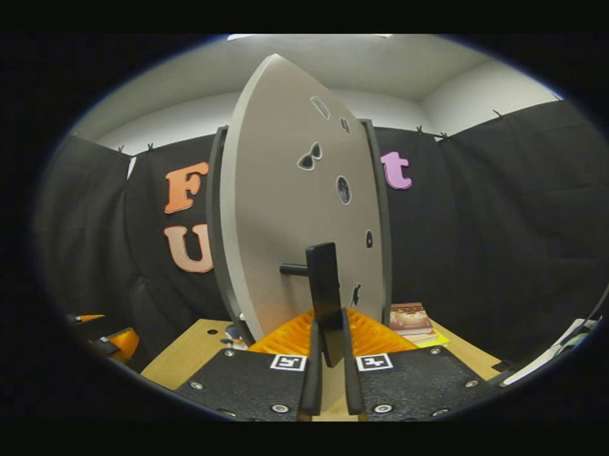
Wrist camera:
### Which of these two is further from the camera: the book @ (410, 318), the door @ (291, 228)?
the book

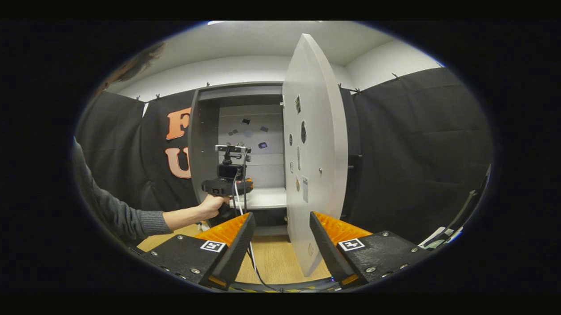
### Which of these two is further from the camera: the surface at (366, 128), the surface at (181, 181)?
the surface at (366, 128)

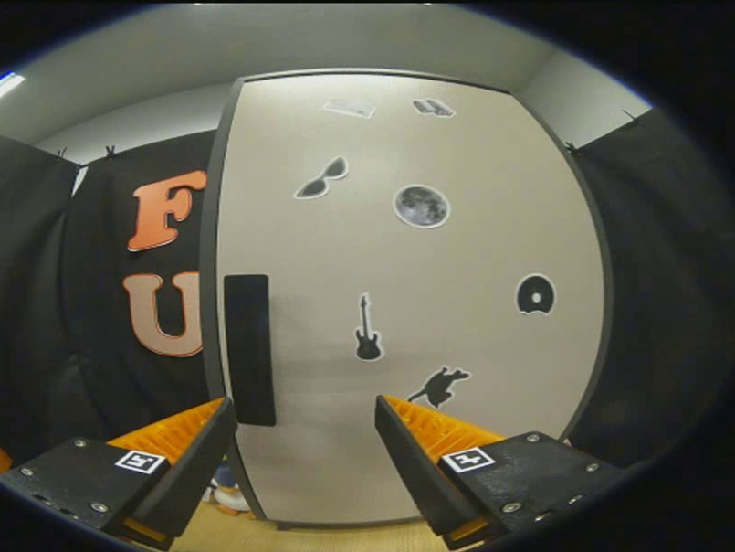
### Which of these two is further from the camera: the surface at (98, 380), the surface at (89, 216)?
the surface at (89, 216)

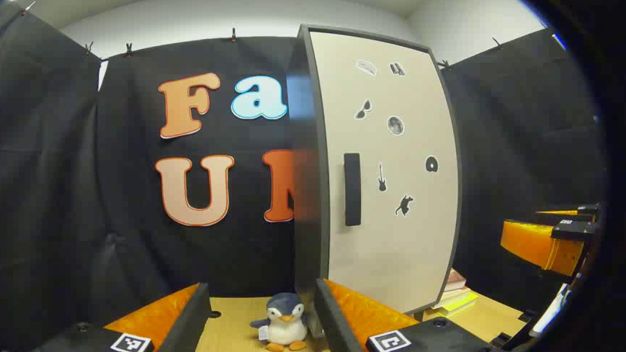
### Which of these two is further from the camera: the surface at (382, 219), the surface at (390, 31)?
the surface at (390, 31)

